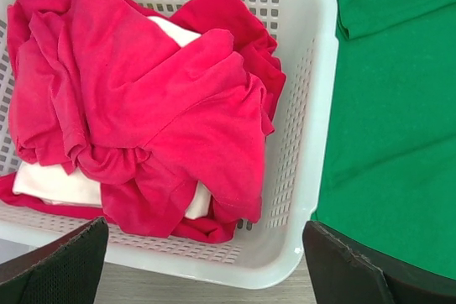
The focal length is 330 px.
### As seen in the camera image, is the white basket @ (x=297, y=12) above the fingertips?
Yes.

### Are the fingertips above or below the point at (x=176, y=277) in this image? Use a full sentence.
The fingertips appear above the point at (x=176, y=277) in the image.

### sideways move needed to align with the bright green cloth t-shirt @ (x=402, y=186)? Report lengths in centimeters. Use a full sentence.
Relative to the jaws, the side-to-side position of the bright green cloth t-shirt @ (x=402, y=186) is 18.9 cm right.

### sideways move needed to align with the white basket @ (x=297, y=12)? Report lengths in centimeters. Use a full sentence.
Relative to the jaws, the side-to-side position of the white basket is 7.9 cm right.

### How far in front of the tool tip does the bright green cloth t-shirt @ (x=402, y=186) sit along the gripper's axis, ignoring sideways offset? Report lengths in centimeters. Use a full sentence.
The fingertips would draw level with the bright green cloth t-shirt @ (x=402, y=186) after a forward move of 12.4 cm.

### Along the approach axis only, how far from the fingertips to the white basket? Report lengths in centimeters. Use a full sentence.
The remaining forward travel before the fingers are even with the white basket is 22.6 cm.

